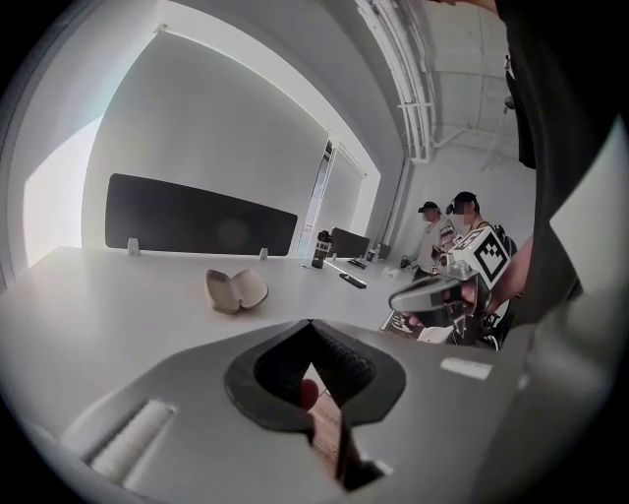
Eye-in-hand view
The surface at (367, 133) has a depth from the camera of 130.1 cm.
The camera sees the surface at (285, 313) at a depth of 37.3 cm.
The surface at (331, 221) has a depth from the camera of 146.9 cm.
